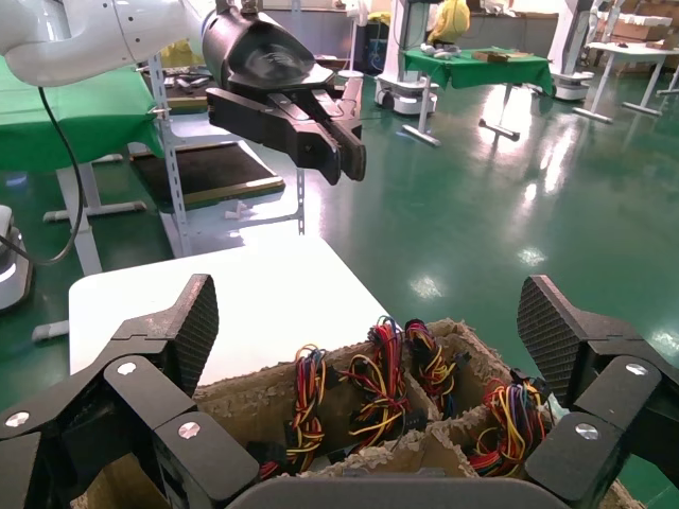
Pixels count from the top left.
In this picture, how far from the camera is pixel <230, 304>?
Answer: around 0.90 meters
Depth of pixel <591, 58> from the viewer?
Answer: around 5.31 meters
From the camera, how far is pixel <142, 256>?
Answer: around 2.02 meters
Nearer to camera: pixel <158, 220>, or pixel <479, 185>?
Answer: pixel <158, 220>
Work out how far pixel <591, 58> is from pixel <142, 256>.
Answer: around 5.47 meters
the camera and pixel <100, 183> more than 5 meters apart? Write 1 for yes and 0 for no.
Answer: 0
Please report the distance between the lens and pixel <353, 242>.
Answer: around 2.47 meters
